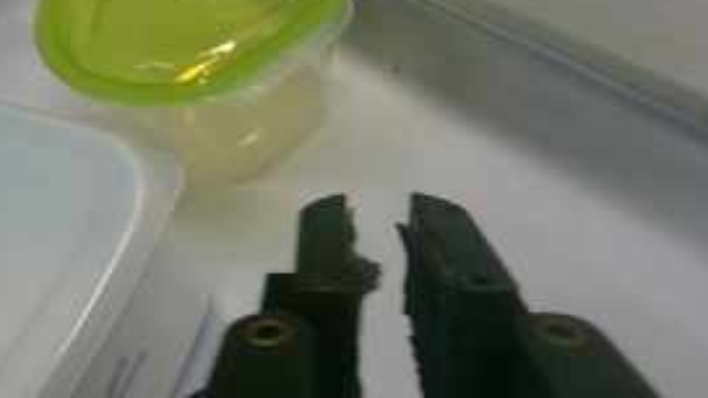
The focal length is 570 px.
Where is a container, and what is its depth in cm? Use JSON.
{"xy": [193, 11], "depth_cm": 19.2}
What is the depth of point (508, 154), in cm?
20.5
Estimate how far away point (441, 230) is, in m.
0.09
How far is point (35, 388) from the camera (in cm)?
11.6
